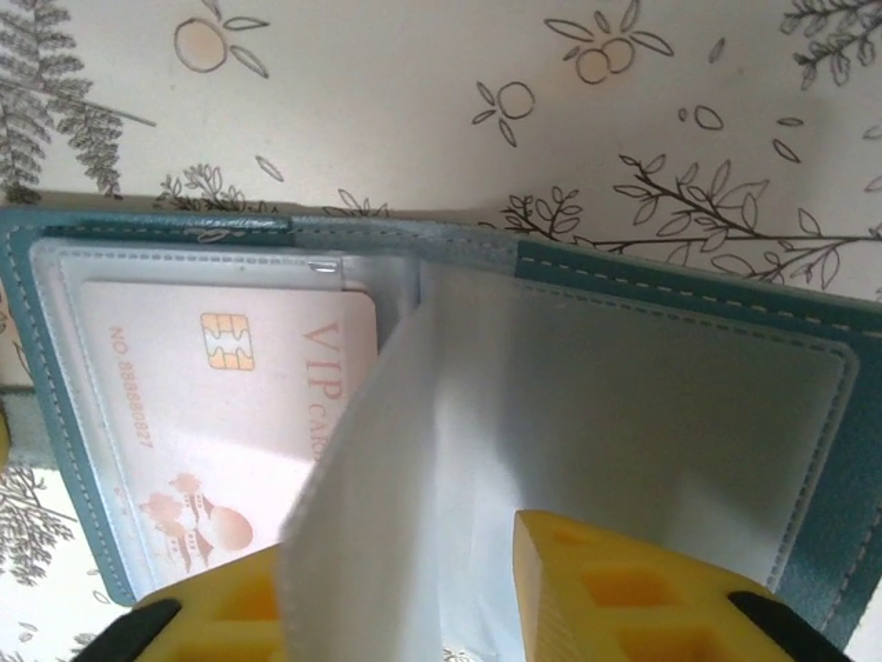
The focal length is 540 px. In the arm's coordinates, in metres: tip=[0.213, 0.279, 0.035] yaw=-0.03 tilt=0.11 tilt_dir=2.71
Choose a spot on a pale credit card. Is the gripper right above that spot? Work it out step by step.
Pale credit card: at (225, 385)
Going straight down, the gripper lands at: (457, 487)
Offset right in the image ≈ -0.047 m
Offset up in the image ≈ 0.019 m
Image right, in the arm's axes = (cos(yaw), sin(yaw)) = (cos(-0.03), sin(-0.03)) = (1.000, -0.030)
Image up, in the arm's axes = (-sin(yaw), cos(yaw)) = (0.030, 1.000)
Move = offset right · image right + offset up · image up = -0.047 · (1.000, -0.030) + 0.019 · (0.030, 1.000) = (-0.046, 0.020) m
Target = tip + move = (0.213, 0.279) + (-0.046, 0.020) = (0.167, 0.299) m
Length of the move = √((-0.046)² + 0.020²) = 0.050 m
Lined up (within 0.02 m)? 0.050 ≥ 0.02, so no
